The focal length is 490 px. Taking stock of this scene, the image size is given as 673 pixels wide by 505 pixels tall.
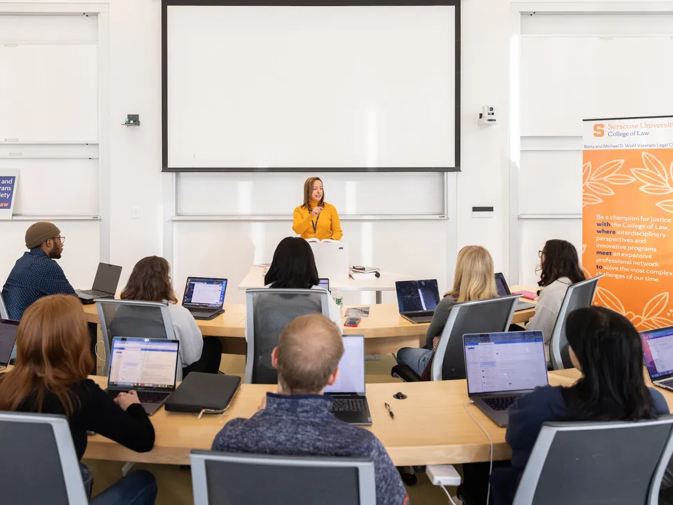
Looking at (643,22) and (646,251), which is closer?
(646,251)

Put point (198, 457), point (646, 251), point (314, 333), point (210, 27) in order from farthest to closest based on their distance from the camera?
point (210, 27), point (646, 251), point (314, 333), point (198, 457)

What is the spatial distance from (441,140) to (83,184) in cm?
420

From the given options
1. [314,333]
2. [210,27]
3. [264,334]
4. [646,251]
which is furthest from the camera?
[210,27]

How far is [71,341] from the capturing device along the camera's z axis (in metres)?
1.43

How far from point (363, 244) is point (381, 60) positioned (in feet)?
6.87

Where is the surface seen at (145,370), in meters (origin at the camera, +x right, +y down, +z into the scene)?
(-0.75, 0.46, 1.91)

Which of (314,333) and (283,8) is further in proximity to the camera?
(283,8)

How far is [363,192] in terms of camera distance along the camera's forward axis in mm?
5845

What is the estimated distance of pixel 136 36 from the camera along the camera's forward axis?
218 inches

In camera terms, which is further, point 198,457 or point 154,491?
point 154,491

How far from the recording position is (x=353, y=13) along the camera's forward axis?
18.1 ft

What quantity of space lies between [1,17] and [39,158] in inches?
65.4

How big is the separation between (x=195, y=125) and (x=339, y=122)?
164cm

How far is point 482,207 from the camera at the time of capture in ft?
19.0

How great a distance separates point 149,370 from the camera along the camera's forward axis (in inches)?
75.1

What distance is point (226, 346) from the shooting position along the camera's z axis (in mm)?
3331

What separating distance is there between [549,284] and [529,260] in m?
3.09

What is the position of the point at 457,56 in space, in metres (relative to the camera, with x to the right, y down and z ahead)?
(1.36, -2.20, 5.55)

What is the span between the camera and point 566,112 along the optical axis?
233 inches

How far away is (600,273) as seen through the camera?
467 cm

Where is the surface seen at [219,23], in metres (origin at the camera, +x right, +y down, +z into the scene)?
(-1.30, -2.55, 5.44)

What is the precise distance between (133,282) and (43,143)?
4.11m
